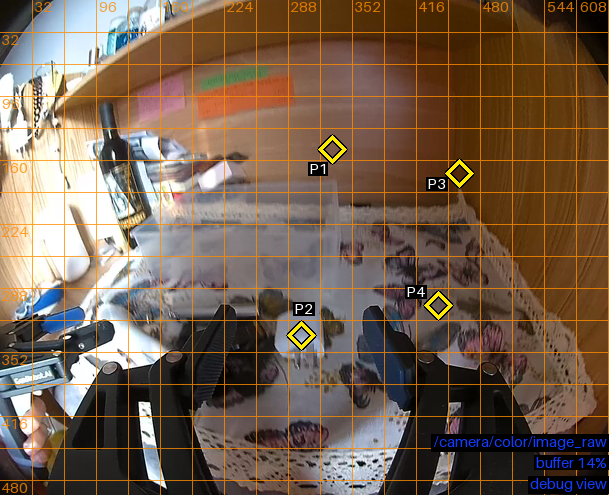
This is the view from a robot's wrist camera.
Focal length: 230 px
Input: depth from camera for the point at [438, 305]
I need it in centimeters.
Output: approximately 21.2 cm
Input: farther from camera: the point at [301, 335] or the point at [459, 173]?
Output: the point at [459, 173]
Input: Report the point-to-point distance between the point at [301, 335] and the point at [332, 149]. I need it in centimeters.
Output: approximately 35.8 cm
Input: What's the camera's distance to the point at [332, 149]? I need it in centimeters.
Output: approximately 41.2 cm
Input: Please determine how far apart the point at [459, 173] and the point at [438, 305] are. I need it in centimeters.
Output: approximately 28.3 cm
